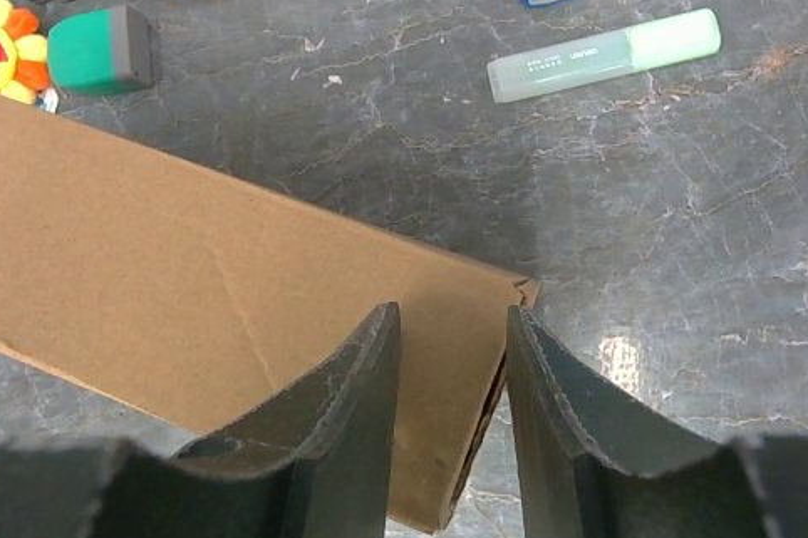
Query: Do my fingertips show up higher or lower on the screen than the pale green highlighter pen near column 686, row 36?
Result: Lower.
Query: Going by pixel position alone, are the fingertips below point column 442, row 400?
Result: No.
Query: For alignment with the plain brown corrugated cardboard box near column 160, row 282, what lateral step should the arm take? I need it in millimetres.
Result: Left: 82 millimetres.
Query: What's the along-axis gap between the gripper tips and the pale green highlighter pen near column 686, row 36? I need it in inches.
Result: 7.9 inches.
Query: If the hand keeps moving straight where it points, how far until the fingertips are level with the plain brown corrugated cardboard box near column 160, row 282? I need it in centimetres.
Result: 2.6 centimetres.
